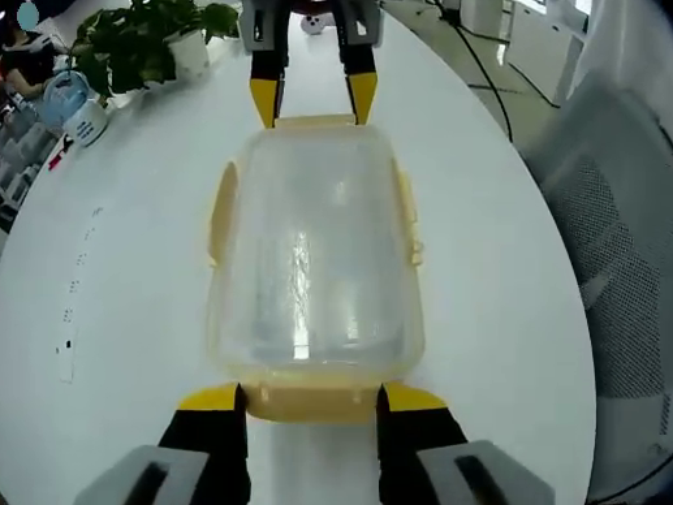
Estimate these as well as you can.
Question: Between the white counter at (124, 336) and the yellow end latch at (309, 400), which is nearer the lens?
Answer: the yellow end latch

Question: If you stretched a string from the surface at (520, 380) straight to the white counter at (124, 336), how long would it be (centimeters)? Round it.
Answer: 37 centimeters

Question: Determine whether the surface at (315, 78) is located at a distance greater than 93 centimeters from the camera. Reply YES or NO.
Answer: NO

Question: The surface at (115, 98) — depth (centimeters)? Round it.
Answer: 46 centimeters

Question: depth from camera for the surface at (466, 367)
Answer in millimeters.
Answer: 183 millimeters

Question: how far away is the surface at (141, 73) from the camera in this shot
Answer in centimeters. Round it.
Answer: 36 centimeters

